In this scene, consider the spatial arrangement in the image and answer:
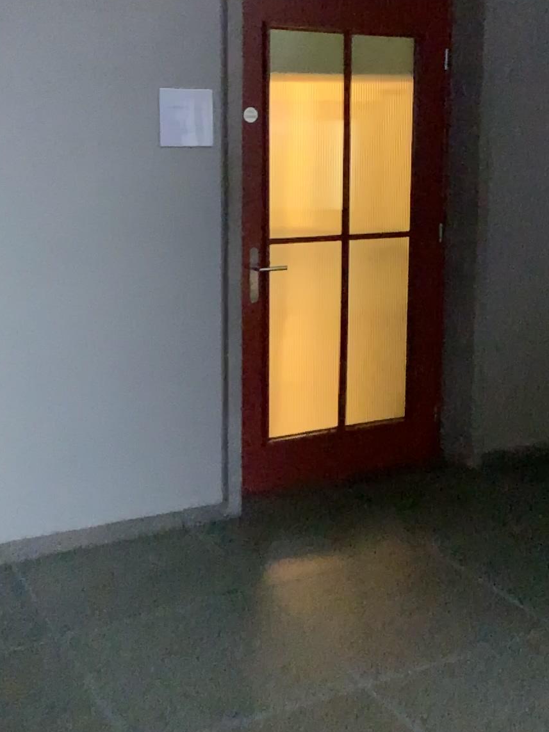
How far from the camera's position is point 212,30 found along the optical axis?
3754mm

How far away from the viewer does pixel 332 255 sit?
14.4 ft

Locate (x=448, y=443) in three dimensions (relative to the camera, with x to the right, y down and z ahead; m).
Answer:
(0.79, 0.35, 4.70)

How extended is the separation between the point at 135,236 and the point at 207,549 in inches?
47.1

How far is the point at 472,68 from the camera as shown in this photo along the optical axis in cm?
431

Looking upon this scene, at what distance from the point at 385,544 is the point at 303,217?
1.38 metres

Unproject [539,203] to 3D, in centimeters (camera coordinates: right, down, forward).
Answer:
(123, -75, 466)

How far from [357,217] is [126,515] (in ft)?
5.18

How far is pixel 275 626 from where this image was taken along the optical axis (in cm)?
332

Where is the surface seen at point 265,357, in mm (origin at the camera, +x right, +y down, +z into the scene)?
(-38, -39, 4343)

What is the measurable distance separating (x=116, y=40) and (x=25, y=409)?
1363 mm

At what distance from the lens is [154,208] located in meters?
3.79

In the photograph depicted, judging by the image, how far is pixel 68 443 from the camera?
3.83 meters

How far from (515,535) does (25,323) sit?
2023 millimetres

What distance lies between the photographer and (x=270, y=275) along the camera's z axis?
4276mm

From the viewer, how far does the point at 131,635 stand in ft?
10.7

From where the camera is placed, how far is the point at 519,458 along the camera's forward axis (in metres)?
4.85
